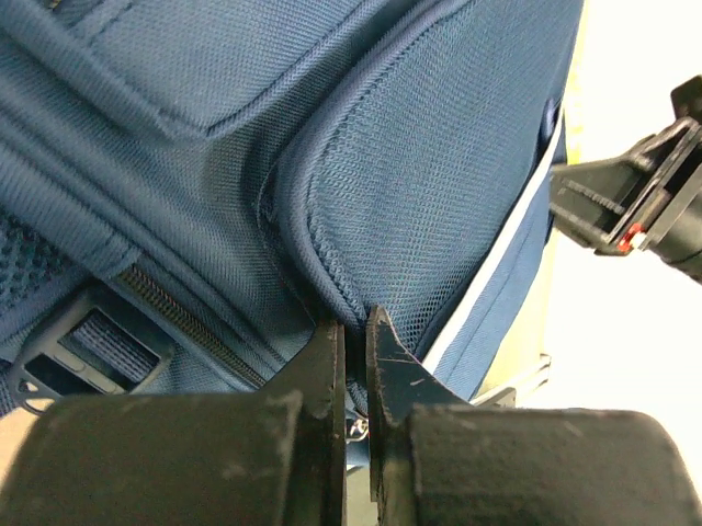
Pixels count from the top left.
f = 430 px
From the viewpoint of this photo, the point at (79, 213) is 10.6 centimeters away.
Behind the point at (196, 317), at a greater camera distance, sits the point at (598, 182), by 16.8 centimeters.
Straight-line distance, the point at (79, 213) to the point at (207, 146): 3.6 centimeters.
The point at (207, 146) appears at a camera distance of 11.5 centimeters.
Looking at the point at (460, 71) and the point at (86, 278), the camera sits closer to the point at (86, 278).
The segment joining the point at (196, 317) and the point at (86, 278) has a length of 3.2 centimeters.
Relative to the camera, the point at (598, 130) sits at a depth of 71.7 centimeters.
